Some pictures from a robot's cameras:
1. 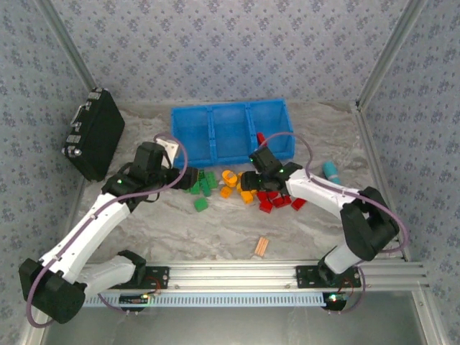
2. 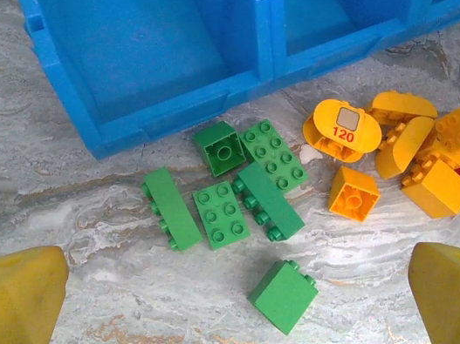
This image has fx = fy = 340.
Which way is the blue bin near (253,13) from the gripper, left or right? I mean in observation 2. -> Right
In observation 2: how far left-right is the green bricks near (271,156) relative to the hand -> 3.0 centimeters to the right
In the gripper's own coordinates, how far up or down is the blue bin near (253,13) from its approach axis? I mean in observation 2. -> 4.6 centimeters up
